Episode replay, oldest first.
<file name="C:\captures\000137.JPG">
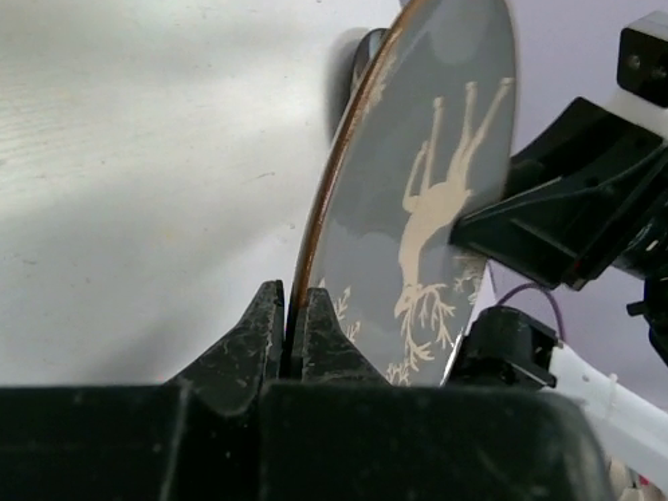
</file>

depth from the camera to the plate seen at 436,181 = 23 cm.
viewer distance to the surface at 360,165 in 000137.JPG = 18 cm.
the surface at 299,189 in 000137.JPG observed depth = 46 cm.
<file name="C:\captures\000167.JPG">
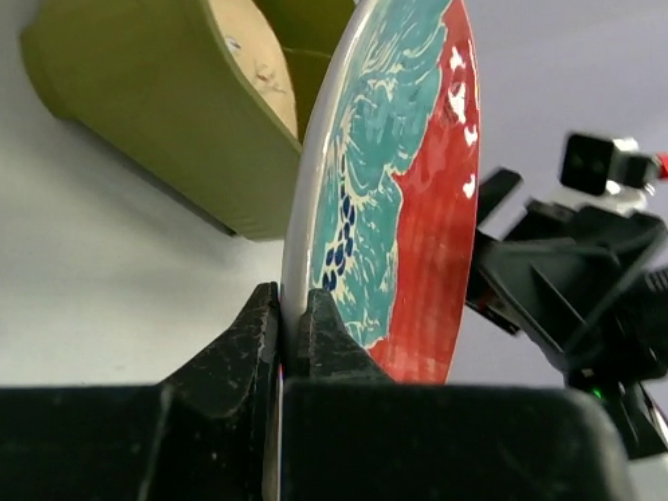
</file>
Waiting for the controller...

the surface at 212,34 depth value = 29 cm.
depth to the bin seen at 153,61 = 32 cm.
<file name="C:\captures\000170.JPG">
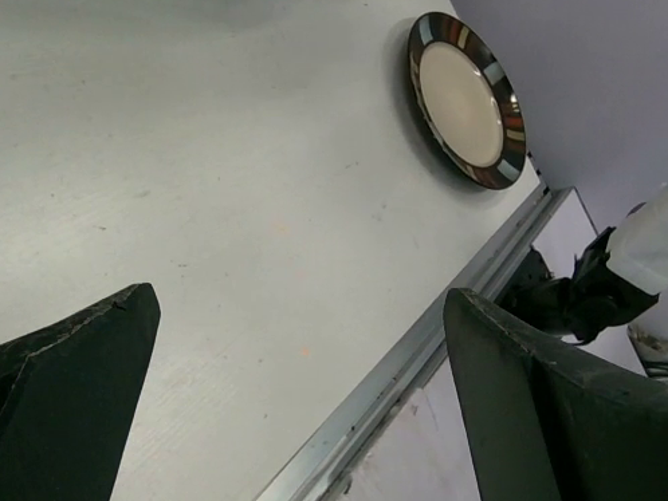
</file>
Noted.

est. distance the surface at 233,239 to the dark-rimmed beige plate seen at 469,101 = 40 cm.
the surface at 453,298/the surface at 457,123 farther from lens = The surface at 457,123.
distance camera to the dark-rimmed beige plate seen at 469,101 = 65 cm.
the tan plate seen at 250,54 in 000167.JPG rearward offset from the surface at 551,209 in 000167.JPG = 14 cm.
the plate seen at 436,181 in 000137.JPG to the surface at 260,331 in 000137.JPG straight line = 15 cm.
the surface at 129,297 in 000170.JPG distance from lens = 13 cm.
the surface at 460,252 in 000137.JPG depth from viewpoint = 28 cm.
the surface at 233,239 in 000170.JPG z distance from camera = 38 cm.
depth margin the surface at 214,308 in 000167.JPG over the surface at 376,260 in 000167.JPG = 32 cm.
